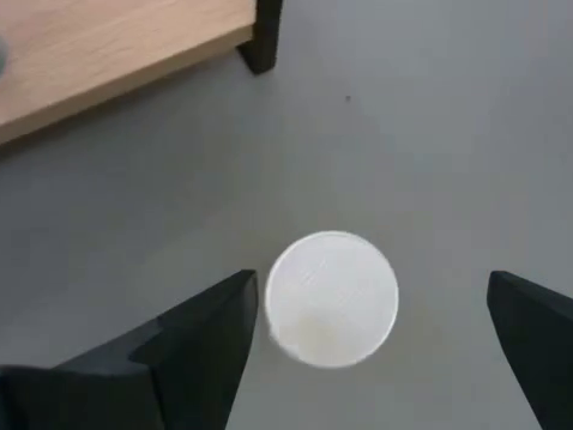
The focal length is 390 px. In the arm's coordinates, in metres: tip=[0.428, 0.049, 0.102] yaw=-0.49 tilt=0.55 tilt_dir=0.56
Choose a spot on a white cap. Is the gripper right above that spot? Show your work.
White cap: at (333, 297)
Where the gripper would land: (346, 283)
Offset right in the picture ≈ -0.004 m
Offset up in the picture ≈ -0.005 m
Picture right, in the arm's axes = (cos(yaw), sin(yaw)) = (cos(-0.49), sin(-0.49)) = (0.882, -0.471)
Picture up, in the arm's axes = (-sin(yaw), cos(yaw)) = (0.471, 0.882)
Move = offset right × picture right + offset up × picture up = -0.004 × (0.882, -0.471) + (-0.005) × (0.471, 0.882) = (-0.006, -0.003) m
New position = tip + move = (0.428, 0.049) + (-0.006, -0.003) = (0.422, 0.046) m
Distance to move = √((-0.006)² + (-0.003)²) = 0.007 m
Lined up (within 0.02 m)? 0.007 < 0.02, so yes
